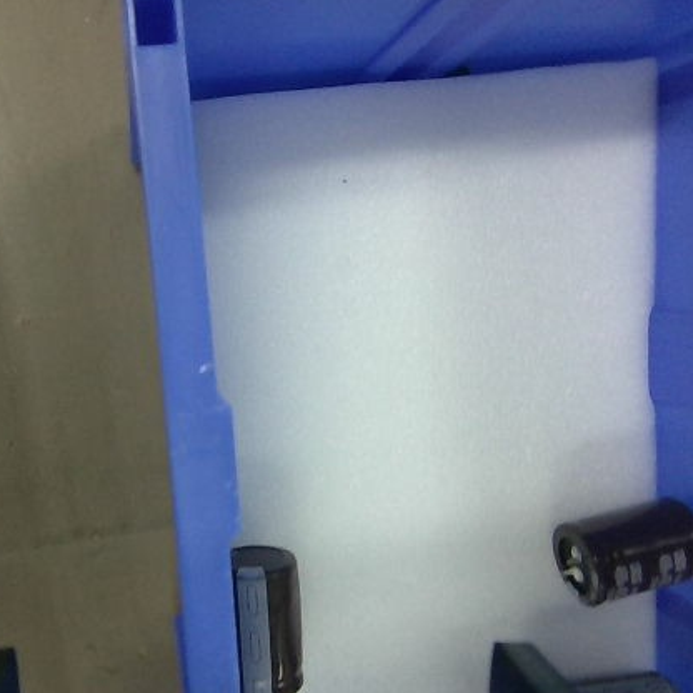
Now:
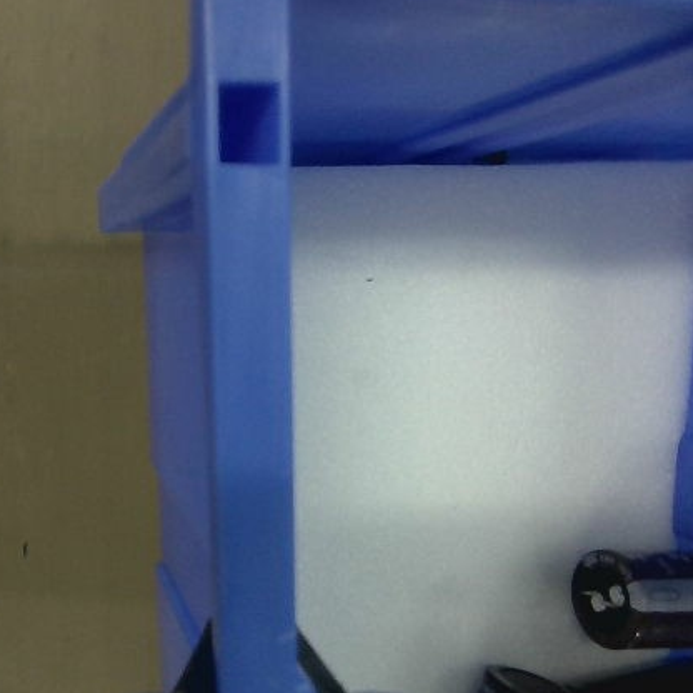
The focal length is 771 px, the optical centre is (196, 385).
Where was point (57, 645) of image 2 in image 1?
out of view
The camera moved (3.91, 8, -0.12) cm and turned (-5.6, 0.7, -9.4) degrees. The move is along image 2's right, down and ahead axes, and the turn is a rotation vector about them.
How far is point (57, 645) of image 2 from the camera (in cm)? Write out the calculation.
Same point in image 1: out of view, so can't triangulate
Depth ≈ 35.2 cm
